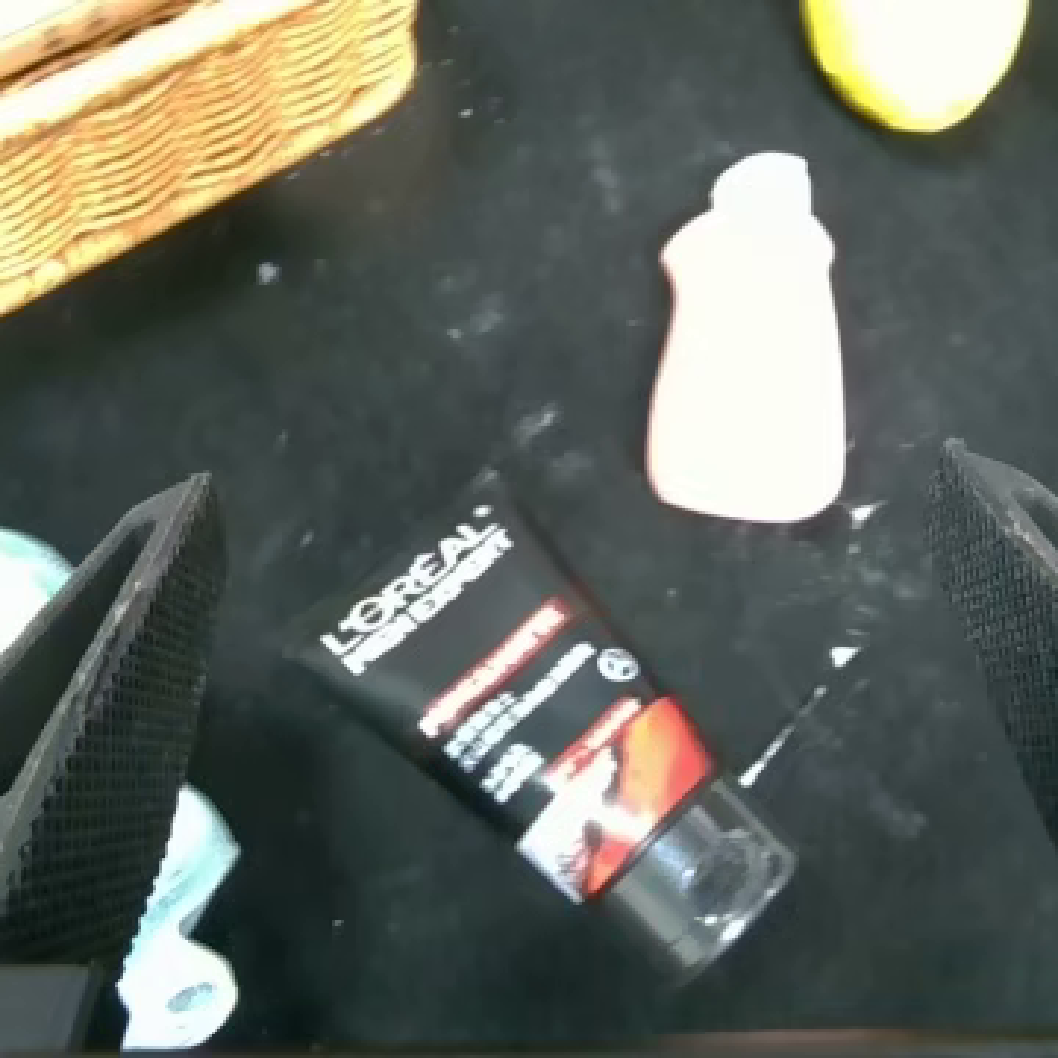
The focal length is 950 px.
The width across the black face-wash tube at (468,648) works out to 5.1 centimeters.
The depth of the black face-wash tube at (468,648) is 23.5 centimeters.
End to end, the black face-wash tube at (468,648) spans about 12.1 centimeters.
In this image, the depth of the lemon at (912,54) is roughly 30.6 centimeters.
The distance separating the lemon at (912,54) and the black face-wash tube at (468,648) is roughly 24.2 centimeters.
